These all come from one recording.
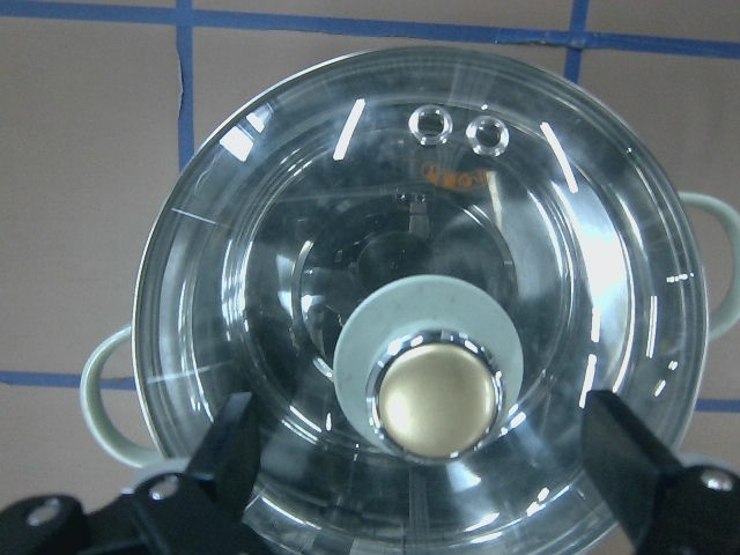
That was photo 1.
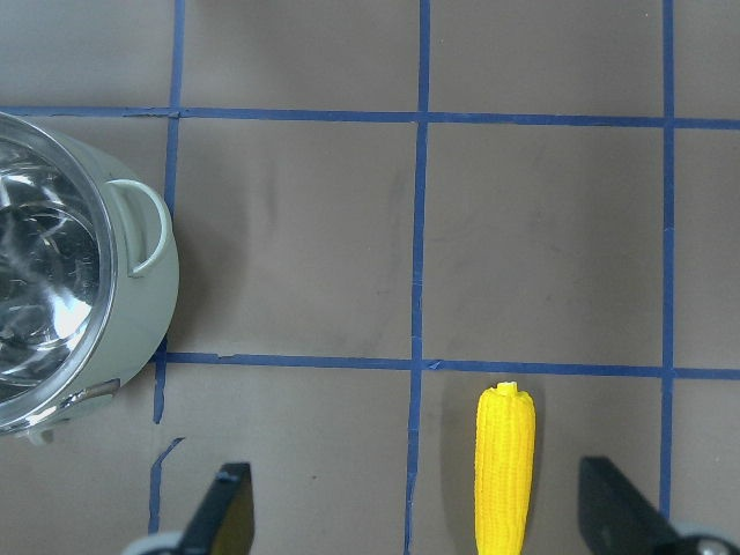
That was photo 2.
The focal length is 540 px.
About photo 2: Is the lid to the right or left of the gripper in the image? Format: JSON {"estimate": "left"}
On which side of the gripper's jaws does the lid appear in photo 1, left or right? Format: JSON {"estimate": "right"}
